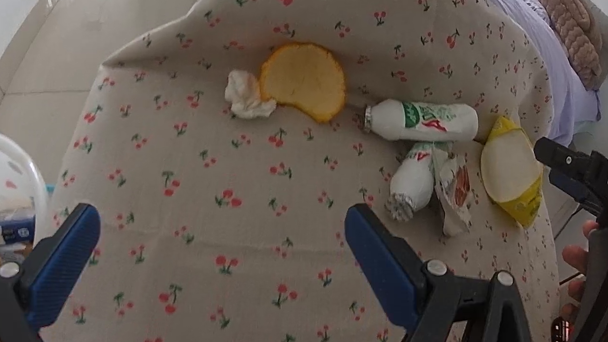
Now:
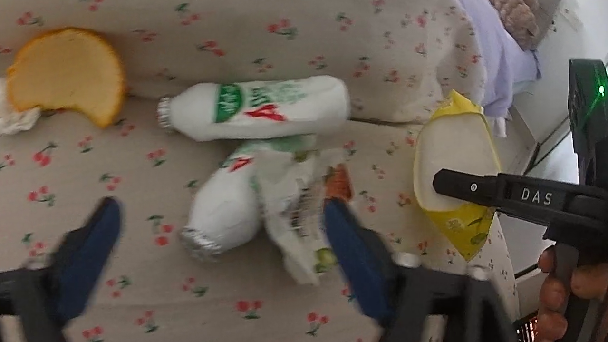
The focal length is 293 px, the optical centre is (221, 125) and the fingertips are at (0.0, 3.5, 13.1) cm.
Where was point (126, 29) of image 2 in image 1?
[352, 53]
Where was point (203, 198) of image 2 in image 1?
[402, 176]
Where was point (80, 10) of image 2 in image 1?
[331, 34]
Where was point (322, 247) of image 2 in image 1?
[463, 212]
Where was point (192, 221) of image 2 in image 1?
[397, 190]
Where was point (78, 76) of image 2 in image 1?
[306, 81]
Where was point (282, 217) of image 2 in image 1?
[444, 191]
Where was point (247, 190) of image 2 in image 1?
[429, 172]
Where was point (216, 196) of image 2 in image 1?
[413, 174]
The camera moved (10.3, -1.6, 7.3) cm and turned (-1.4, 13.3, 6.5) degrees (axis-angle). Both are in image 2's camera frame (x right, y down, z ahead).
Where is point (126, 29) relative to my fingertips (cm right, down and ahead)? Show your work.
Same point in image 1: (352, 53)
Lens distortion: too large to triangulate
Depth ≈ 15.8 cm
Right of the camera ≈ -5.5 cm
Down from the camera ≈ -5.6 cm
From the fingertips = (right, down, depth) − fingertips = (-5.5, -5.6, 15.8) − (0.0, 3.5, 13.1) = (-5.5, -9.1, 2.7) cm
Between the fingers? no
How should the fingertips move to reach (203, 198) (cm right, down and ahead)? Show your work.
Same point in image 1: (402, 176)
Lens distortion: too large to triangulate
Depth ≈ 14.2 cm
Right of the camera = (x − centre x) × depth ÷ focal length = (203 − 221) × 14.2 ÷ 293 = -0.9 cm
Down from the camera = (y − centre y) × depth ÷ focal length = (198 − 125) × 14.2 ÷ 293 = 3.5 cm
From the fingertips = (right, down, depth) − fingertips = (-0.9, 3.5, 14.2) − (0.0, 3.5, 13.1) = (-0.9, 0.0, 1.1) cm
Between the fingers? maybe
